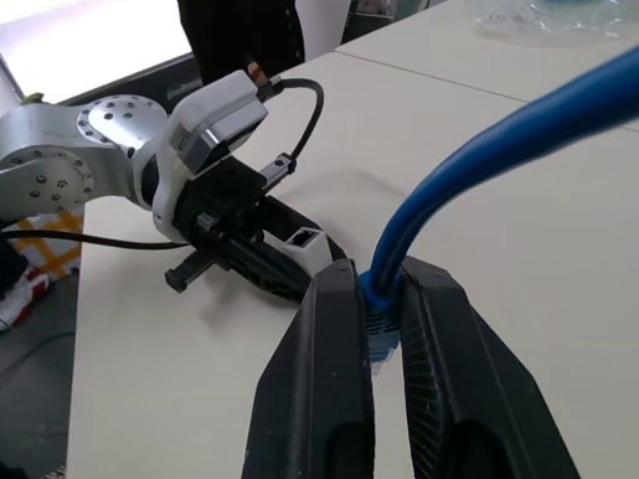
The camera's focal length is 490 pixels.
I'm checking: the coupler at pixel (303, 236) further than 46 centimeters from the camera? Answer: No
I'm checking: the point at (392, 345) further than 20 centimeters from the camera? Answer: No
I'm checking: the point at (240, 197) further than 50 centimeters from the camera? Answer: No
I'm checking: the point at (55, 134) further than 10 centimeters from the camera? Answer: Yes
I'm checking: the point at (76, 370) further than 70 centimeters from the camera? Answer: No
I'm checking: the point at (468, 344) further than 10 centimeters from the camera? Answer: No
